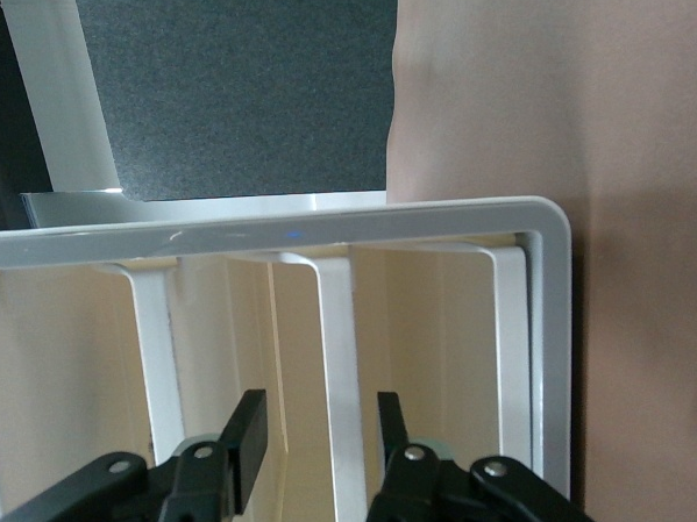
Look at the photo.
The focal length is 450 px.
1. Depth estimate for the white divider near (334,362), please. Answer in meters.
0.165
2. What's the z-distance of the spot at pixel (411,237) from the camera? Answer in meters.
0.157
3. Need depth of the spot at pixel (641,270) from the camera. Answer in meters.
0.136
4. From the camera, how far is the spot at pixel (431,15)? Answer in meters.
0.350
